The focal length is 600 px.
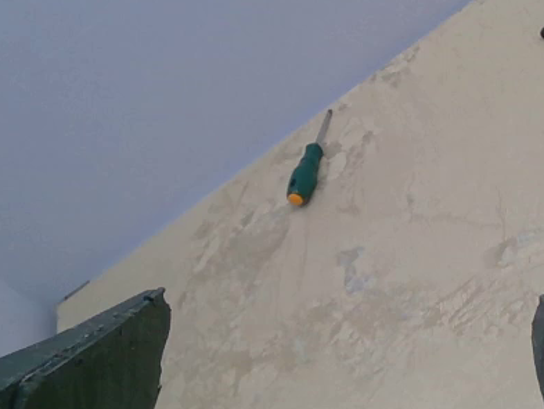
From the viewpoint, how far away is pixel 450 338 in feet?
1.493

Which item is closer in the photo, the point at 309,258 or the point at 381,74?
the point at 309,258

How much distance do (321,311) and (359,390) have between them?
0.095 m

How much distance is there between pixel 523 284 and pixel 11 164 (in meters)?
0.570

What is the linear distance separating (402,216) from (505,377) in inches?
7.93

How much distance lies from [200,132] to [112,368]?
2.135 ft

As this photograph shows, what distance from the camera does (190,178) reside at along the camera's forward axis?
0.791m

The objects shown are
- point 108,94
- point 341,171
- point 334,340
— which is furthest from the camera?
point 108,94

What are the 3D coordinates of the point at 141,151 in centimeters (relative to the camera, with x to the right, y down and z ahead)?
(-15.1, -6.3, 75.5)

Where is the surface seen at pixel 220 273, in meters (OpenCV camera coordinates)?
(-0.053, 0.076, 0.672)

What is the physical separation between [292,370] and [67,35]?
0.417 meters

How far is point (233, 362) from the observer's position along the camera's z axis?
0.577 m

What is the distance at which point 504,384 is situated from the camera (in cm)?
40.5

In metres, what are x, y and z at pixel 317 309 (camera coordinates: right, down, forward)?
(0.044, 0.098, 0.556)

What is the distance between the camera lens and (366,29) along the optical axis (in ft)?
2.418

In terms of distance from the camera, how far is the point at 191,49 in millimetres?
702

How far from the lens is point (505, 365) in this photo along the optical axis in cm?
41.3

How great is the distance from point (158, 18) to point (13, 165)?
234 mm

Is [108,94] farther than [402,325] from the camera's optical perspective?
Yes

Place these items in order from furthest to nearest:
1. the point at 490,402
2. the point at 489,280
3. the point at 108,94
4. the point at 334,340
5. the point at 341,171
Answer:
the point at 108,94, the point at 341,171, the point at 334,340, the point at 489,280, the point at 490,402

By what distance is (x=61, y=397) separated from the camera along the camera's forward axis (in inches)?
4.06

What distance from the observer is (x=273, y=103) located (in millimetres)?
761

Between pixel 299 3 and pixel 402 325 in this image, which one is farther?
pixel 299 3
